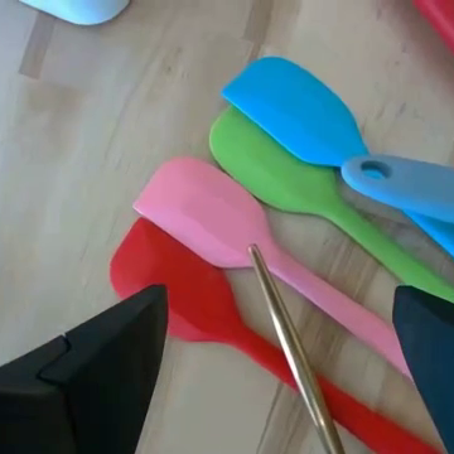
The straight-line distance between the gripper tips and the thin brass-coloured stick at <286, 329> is seventy-two millimetres.
